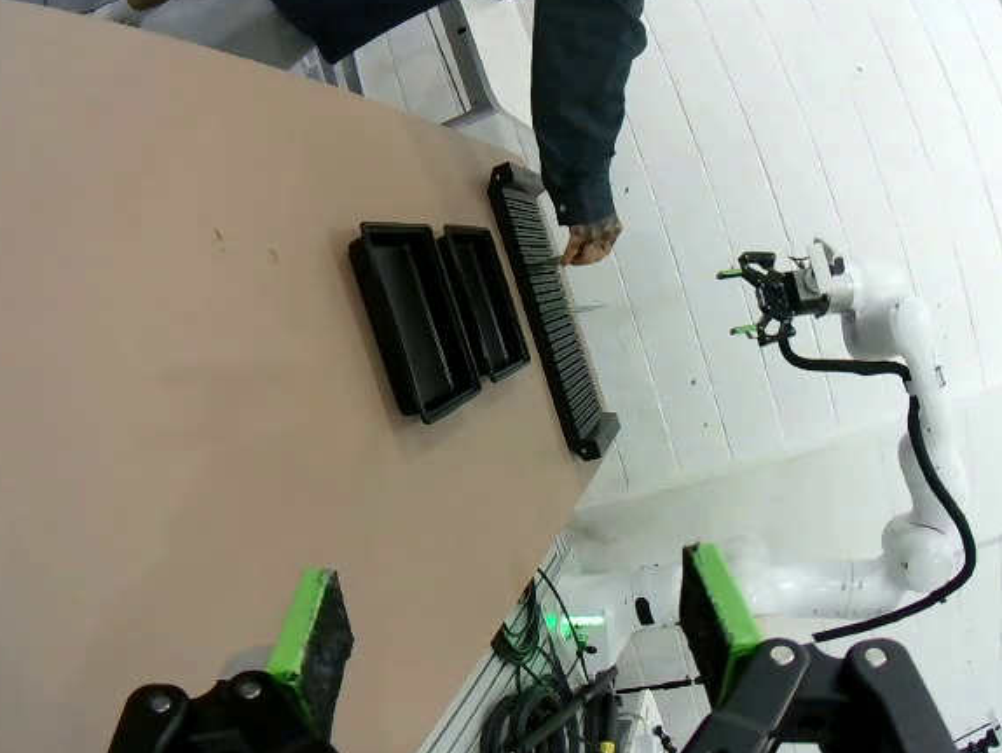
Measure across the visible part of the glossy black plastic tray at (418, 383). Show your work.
Real span ≈ 18.8 cm
Edge pixels: (384, 225), (445, 414)
Span in the image = sqrt((445 - 384)^2 + (414 - 225)^2) = 199 px
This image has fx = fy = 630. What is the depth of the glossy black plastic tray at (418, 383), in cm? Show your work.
Distance = focal length * real span / span in the image = 630 * 18.8 / 199 = 59.5 cm
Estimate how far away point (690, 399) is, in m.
2.103
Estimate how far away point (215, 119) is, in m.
0.414
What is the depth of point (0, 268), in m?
0.236
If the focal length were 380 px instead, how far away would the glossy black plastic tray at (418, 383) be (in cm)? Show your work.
Distance = focal length * real span / span in the image = 380 * 18.8 / 199 = 35.9 cm
